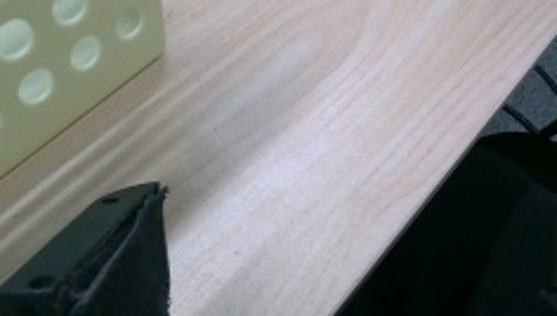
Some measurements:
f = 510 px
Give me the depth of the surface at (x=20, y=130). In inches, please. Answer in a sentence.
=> Looking through the camera, the surface at (x=20, y=130) is about 5.3 inches away.
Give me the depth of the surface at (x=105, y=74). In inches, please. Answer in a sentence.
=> Looking through the camera, the surface at (x=105, y=74) is about 5.8 inches away.
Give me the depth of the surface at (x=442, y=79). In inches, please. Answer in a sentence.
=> Looking through the camera, the surface at (x=442, y=79) is about 6.7 inches away.
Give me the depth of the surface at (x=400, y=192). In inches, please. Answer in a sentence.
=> Looking through the camera, the surface at (x=400, y=192) is about 5.7 inches away.
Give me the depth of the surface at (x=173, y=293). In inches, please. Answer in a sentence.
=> Looking through the camera, the surface at (x=173, y=293) is about 4.9 inches away.
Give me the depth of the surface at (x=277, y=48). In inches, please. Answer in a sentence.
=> Looking through the camera, the surface at (x=277, y=48) is about 6.8 inches away.
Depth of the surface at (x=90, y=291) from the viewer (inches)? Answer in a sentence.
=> The distance between the lens and the surface at (x=90, y=291) is 2.7 inches.
